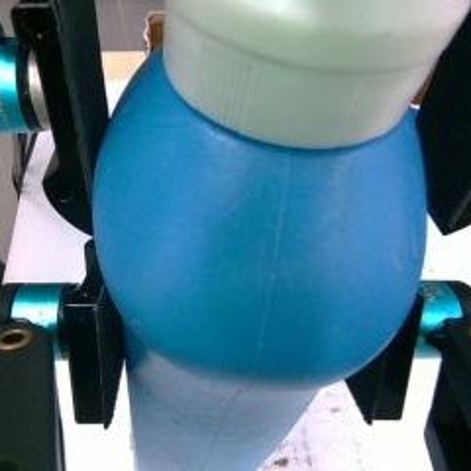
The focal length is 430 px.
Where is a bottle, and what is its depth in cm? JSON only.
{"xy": [260, 201], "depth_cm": 4.8}
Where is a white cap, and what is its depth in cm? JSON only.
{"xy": [301, 71], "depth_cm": 3.9}
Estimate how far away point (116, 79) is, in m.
0.56
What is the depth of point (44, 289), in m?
0.08
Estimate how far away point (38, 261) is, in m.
0.41
